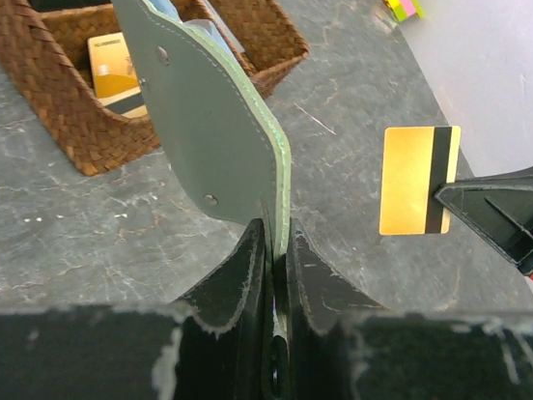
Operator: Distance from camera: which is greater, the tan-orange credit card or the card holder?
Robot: The tan-orange credit card
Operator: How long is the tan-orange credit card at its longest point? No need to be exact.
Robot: About 8 centimeters
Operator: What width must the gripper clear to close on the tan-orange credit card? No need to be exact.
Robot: About 5 centimeters
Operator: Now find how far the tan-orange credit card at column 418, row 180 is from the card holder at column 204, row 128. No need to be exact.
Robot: About 20 centimeters
